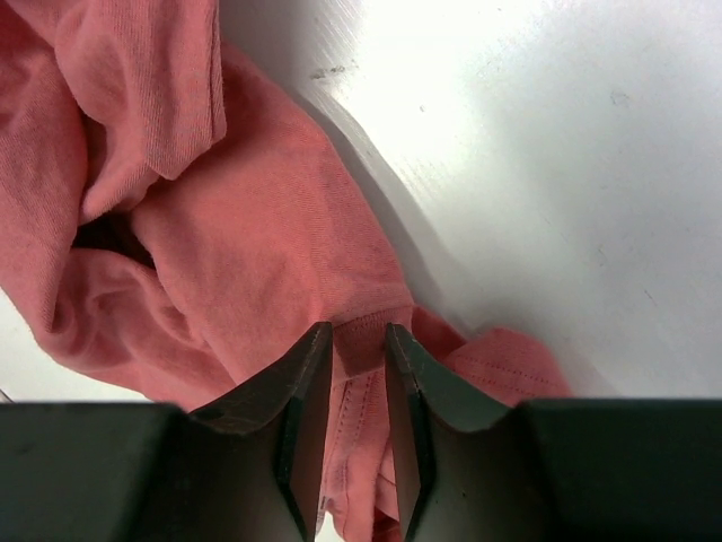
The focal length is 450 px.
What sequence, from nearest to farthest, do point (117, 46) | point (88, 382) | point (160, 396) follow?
point (117, 46), point (160, 396), point (88, 382)

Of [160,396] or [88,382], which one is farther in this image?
[88,382]

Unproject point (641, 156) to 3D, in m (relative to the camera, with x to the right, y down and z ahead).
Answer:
(0.089, -0.035, 0.138)

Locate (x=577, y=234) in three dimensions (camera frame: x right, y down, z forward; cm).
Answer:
(7.7, -1.2, 15.4)

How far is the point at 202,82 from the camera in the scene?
4.85 inches

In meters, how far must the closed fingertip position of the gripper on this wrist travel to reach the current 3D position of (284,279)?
0.037

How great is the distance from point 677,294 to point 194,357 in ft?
0.617

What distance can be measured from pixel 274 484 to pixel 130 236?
144 millimetres

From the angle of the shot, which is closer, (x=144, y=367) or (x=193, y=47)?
(x=193, y=47)

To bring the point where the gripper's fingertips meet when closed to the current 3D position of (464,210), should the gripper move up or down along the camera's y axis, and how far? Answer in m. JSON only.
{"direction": "up", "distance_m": 0.042}

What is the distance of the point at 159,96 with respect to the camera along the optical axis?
0.124m

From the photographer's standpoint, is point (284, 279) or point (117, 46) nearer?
point (117, 46)

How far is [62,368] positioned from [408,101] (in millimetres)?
293

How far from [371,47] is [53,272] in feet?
0.435

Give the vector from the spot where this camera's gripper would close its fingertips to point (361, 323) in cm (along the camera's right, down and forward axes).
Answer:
(0.1, -0.3, 0.1)

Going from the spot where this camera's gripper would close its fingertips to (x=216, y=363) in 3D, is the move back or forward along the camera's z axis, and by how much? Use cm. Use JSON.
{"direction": "forward", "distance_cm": 4.4}

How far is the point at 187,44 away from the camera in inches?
4.66

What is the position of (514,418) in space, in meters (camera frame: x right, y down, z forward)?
(0.013, 0.012, 0.035)

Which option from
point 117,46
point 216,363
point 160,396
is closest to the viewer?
point 117,46

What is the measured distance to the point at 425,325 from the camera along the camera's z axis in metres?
0.183

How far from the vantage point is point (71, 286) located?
0.162m

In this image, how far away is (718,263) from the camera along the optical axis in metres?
0.143

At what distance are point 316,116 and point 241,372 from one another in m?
0.101

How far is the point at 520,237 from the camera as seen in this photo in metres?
0.161

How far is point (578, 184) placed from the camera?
0.484 feet

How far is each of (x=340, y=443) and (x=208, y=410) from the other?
0.337 feet

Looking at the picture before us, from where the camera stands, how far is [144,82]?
0.394 ft
